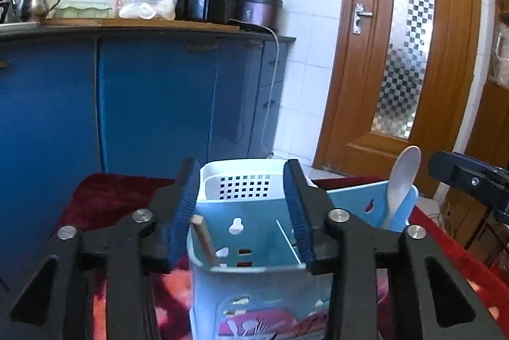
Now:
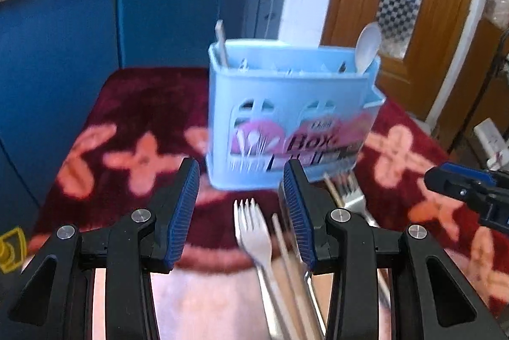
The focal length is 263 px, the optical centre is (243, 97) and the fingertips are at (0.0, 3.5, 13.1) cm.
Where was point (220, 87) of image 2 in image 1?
[204, 281]
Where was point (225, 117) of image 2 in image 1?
[211, 307]
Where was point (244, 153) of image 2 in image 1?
[238, 334]
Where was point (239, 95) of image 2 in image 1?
[230, 291]
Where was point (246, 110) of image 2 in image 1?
[240, 302]
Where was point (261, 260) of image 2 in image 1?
out of view
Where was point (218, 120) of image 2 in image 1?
[201, 306]
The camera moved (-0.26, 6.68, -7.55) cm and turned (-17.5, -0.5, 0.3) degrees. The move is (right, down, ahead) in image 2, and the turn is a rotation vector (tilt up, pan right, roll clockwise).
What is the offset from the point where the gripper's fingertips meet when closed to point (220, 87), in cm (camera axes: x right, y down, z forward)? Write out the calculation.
Same point in image 1: (204, 281)
Lens distortion: too large to triangulate
Depth ≈ 21.4 cm
Right of the camera = (x - centre x) * depth / focal length = (220 - 243) * 21.4 / 263 = -1.9 cm
Down from the camera = (y - centre y) * depth / focal length = (87 - 97) * 21.4 / 263 = -0.8 cm
From the fingertips = (right, down, depth) - fingertips = (-1.9, -0.8, 21.4) - (0.0, 3.5, 13.1) = (-1.9, -4.3, 8.3) cm
Between the fingers? no
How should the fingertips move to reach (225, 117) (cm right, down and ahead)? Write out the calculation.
Same point in image 1: (211, 307)
Lens distortion: too large to triangulate
Depth ≈ 22.8 cm
Right of the camera = (x - centre x) * depth / focal length = (225 - 243) * 22.8 / 263 = -1.6 cm
Down from the camera = (y - centre y) * depth / focal length = (117 - 97) * 22.8 / 263 = 1.7 cm
From the fingertips = (right, down, depth) - fingertips = (-1.6, 1.7, 22.8) - (0.0, 3.5, 13.1) = (-1.6, -1.8, 9.7) cm
Between the fingers? no
